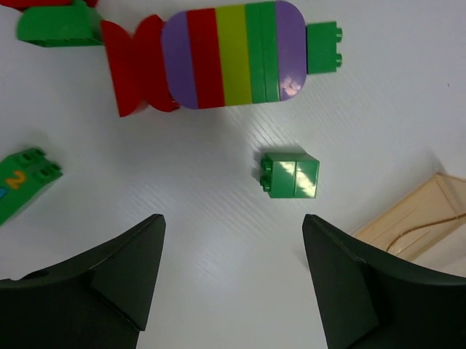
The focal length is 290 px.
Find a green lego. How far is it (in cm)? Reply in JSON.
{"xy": [290, 174], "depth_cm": 22.7}
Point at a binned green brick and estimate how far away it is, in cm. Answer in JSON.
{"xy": [324, 35], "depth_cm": 18.7}
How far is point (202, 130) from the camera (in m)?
0.243
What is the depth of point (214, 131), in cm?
24.4
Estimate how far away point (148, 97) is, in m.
0.201
